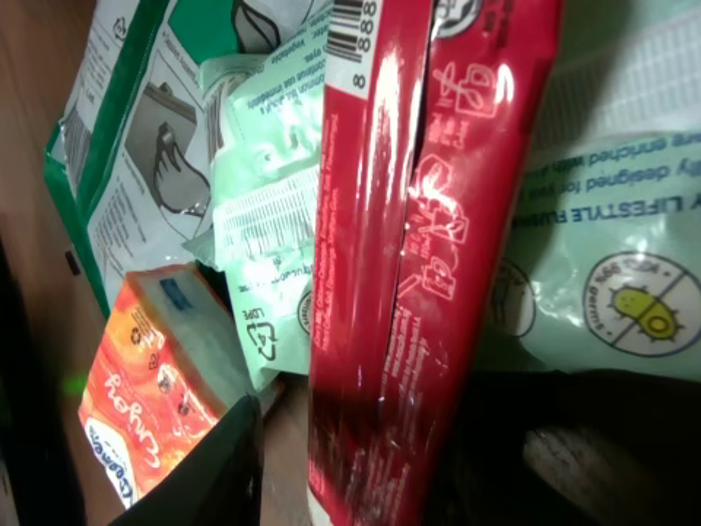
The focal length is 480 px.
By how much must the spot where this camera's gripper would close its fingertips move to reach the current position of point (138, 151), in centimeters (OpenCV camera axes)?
(-6.9, -7.2, 6.1)

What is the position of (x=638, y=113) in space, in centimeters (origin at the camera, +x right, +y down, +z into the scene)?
(2.8, -1.4, 4.6)

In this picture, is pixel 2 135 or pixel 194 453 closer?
pixel 194 453

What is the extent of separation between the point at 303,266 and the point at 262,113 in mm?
27

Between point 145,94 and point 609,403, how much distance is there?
15.2 centimetres

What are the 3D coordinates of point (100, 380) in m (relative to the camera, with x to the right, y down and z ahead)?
(-0.074, 0.035, 0.137)

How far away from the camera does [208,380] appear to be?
0.369 ft

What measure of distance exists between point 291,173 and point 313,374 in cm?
3.3

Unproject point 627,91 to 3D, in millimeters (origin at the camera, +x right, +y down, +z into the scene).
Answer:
(27, -17, 46)

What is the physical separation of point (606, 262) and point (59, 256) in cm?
30.0

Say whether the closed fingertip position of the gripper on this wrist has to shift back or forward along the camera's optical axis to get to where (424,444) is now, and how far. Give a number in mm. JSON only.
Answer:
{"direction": "back", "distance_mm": 29}

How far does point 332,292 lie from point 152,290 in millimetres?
75

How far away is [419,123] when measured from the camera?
0.052 metres

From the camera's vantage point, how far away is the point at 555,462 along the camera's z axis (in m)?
0.081

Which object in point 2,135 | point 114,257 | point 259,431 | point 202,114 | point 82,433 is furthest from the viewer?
point 2,135

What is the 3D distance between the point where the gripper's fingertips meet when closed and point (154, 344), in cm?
5.4

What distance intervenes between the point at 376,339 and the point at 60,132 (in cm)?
22.3

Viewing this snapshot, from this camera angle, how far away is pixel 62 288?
0.276 metres

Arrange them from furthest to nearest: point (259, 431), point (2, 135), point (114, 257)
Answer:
1. point (2, 135)
2. point (114, 257)
3. point (259, 431)

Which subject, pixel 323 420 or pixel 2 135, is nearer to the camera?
pixel 323 420

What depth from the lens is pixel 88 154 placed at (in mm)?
184

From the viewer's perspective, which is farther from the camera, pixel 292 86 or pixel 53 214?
pixel 53 214

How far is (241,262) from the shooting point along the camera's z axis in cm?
9.2

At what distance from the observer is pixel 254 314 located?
94mm

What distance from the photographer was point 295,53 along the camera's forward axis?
72 mm

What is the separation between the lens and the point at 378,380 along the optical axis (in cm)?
6.7

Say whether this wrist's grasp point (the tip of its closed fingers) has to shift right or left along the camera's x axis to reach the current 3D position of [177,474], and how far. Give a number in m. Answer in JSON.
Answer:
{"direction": "left", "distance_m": 0.022}
